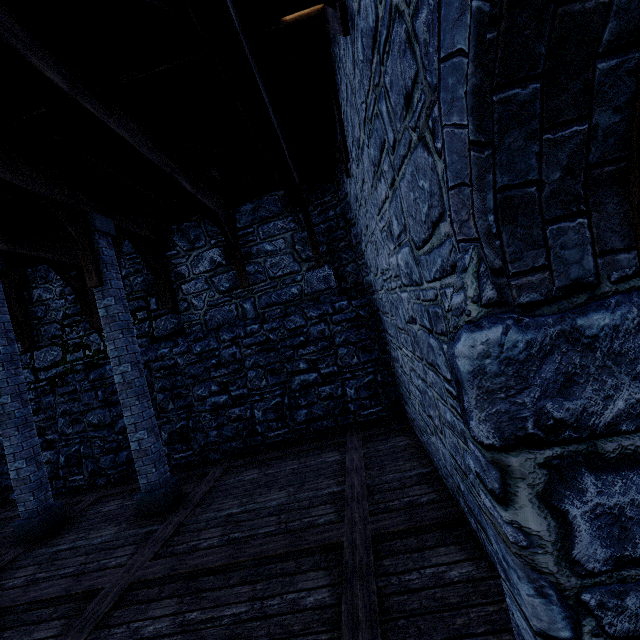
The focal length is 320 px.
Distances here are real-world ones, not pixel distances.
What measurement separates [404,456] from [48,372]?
370 inches

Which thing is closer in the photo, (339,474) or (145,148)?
(145,148)

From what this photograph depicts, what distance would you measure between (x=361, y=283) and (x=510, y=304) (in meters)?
6.44

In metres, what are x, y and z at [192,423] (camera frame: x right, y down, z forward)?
(-3.04, 2.47, 7.64)

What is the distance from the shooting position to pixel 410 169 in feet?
7.36

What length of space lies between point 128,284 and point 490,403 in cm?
922

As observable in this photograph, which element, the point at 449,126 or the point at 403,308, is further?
the point at 403,308

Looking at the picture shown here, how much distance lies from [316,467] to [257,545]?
6.49 feet

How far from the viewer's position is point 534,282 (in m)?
1.29

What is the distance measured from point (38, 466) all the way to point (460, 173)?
8.35 meters

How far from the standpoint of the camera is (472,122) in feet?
3.74

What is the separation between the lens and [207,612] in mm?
3154

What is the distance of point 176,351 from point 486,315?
7865mm

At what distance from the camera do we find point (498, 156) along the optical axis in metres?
1.17

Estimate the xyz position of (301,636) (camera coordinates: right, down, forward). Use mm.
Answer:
(-153, 2623, 2652)

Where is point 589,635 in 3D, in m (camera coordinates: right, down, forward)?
(1.08, 1.26, 1.28)

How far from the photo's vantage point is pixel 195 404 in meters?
7.69

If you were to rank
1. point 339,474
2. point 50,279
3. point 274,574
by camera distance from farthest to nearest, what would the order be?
point 50,279, point 339,474, point 274,574

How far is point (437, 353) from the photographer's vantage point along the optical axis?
2.85 m

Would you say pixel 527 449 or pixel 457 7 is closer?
pixel 457 7

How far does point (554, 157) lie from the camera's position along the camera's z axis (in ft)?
3.88

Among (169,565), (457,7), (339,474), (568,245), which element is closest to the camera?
(457,7)

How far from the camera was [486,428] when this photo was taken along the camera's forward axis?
139cm
